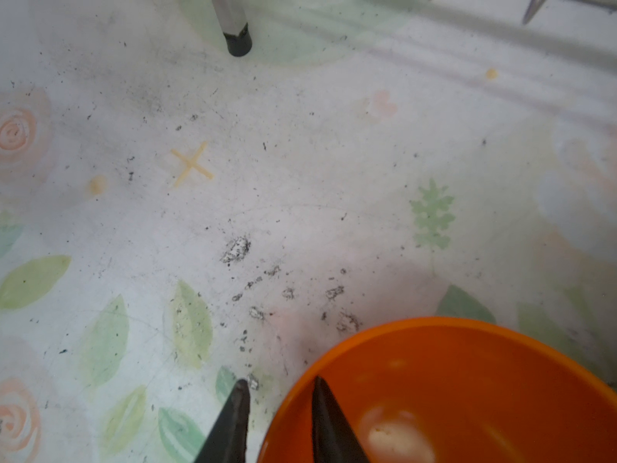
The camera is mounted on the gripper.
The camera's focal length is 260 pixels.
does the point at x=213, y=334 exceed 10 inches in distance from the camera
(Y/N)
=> N.
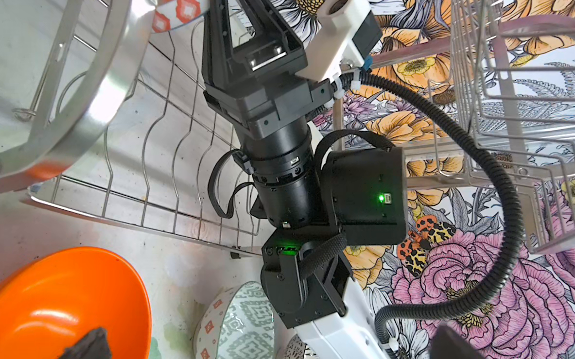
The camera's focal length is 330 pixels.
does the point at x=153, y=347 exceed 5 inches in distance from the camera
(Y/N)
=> Y.
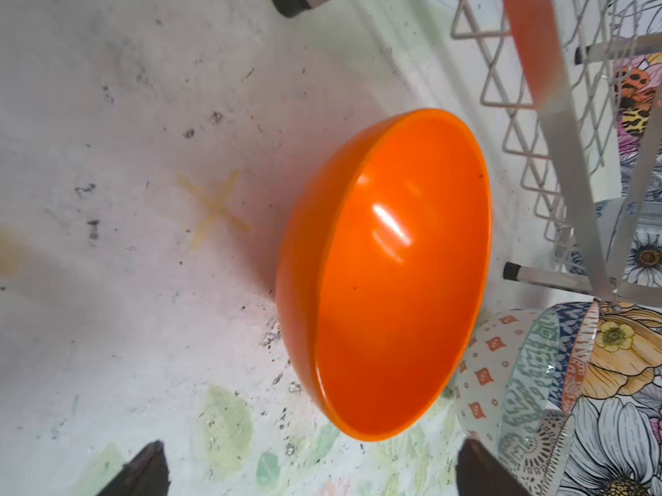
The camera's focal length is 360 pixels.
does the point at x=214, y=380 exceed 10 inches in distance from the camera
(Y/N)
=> N.
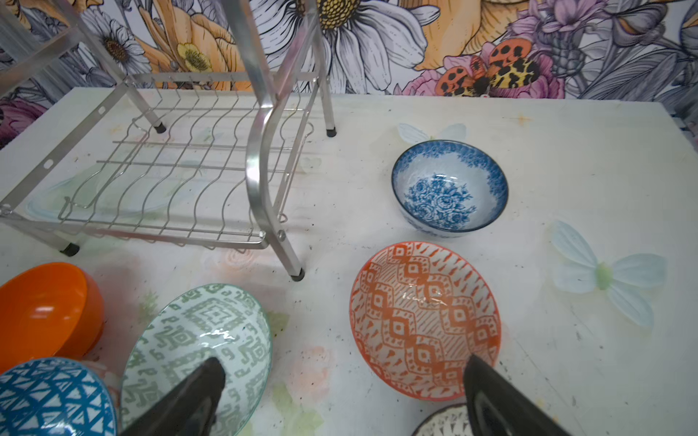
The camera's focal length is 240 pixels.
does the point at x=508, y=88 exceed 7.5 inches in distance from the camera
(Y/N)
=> Y.
